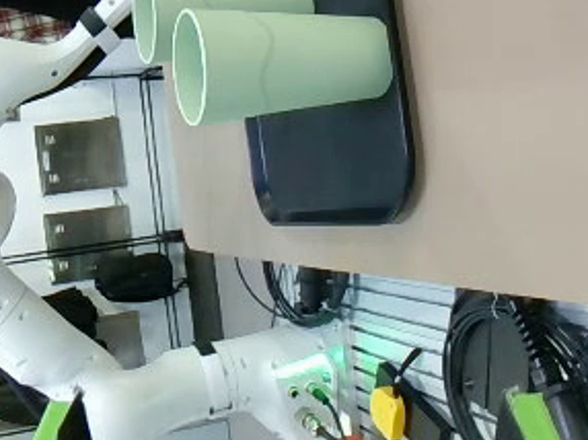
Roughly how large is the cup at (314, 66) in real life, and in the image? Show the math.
Actual size ≈ 17.1 cm
Endpoints: (173, 66), (391, 66)
Size in pixels = 391 − 173 = 218 px
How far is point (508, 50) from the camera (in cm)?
44.7
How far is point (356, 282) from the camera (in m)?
1.004
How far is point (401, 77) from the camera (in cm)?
55.7
